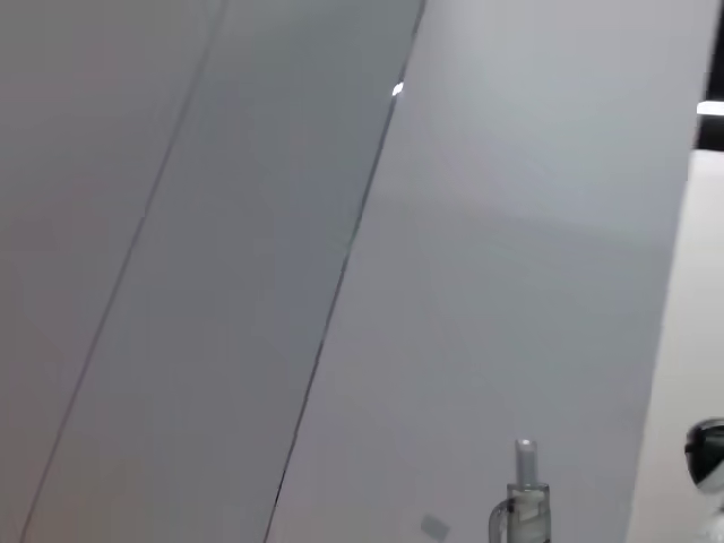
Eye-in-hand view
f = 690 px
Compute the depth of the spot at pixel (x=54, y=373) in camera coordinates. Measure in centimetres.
It's 48.8 cm away.
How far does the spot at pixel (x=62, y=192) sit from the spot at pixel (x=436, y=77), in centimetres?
That's roughly 63.7 cm.
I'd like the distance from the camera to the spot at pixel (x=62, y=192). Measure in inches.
Roughly 18.5 in.
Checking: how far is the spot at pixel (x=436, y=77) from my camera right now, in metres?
Maybe 0.977 m.
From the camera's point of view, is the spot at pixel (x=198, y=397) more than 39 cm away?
Yes
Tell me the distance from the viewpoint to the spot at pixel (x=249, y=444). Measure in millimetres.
Estimated at 765 mm.
